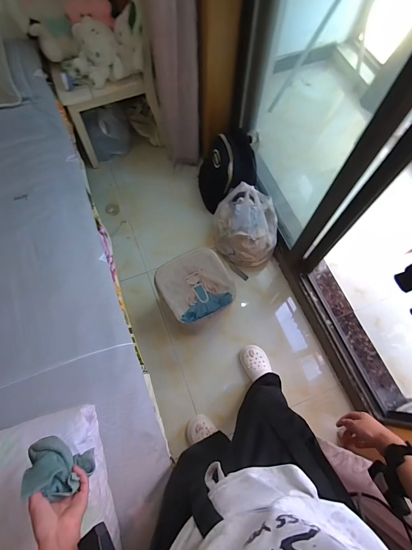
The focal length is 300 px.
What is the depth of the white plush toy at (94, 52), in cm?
116.3
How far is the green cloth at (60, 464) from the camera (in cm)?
46.8
